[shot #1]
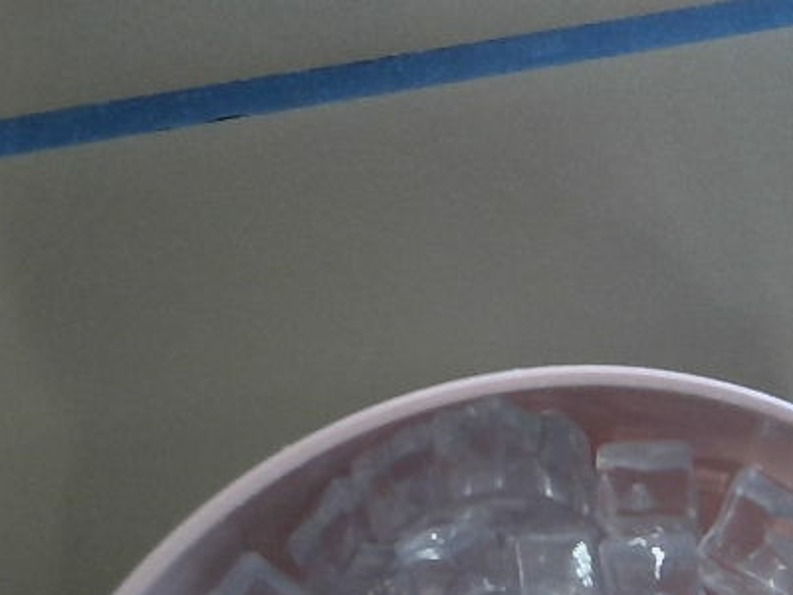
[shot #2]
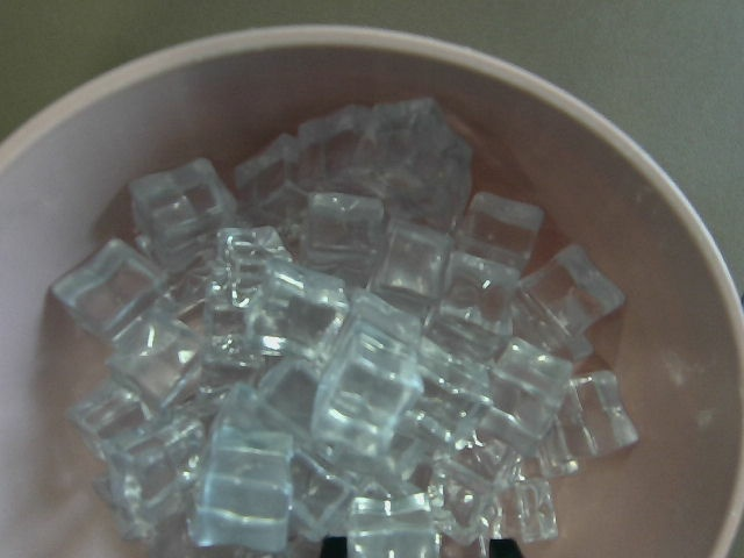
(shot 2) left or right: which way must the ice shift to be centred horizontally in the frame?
right
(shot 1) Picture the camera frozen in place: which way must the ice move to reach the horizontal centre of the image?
left
